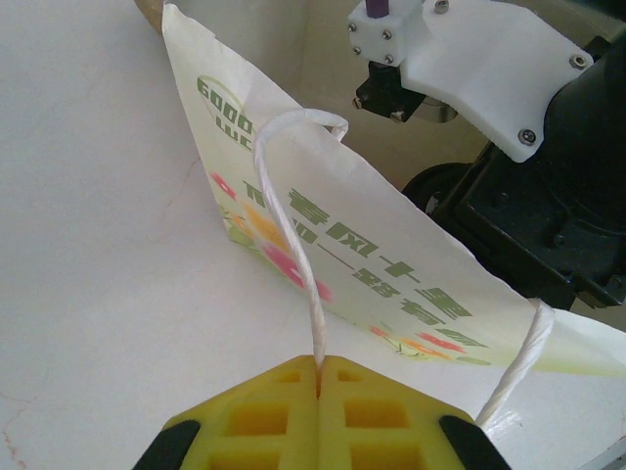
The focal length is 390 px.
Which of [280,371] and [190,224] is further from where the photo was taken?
[190,224]

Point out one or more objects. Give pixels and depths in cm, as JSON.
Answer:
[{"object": "bag", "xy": [391, 265], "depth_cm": 16.2}]

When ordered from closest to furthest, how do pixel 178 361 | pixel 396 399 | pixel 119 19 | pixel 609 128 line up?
pixel 396 399
pixel 609 128
pixel 178 361
pixel 119 19

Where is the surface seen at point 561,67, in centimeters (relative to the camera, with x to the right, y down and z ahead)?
(9.0, -6.1, 13.8)

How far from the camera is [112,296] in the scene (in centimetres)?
34.0

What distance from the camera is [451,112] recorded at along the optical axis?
15.2 cm

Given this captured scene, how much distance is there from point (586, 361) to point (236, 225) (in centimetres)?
24.7

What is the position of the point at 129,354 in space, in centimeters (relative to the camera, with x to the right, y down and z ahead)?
(-15.8, 10.3, 32.8)

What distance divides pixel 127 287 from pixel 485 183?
0.32 metres

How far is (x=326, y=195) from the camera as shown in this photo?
5.63 inches

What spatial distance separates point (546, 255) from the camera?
0.13 m

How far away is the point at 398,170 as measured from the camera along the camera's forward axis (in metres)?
0.38

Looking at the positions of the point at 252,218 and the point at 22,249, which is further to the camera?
the point at 22,249

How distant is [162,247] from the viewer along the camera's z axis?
0.36 metres

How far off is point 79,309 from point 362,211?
0.30 m

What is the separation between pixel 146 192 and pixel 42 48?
0.20 m

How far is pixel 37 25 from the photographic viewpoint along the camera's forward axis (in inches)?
16.34

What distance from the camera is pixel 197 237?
366mm
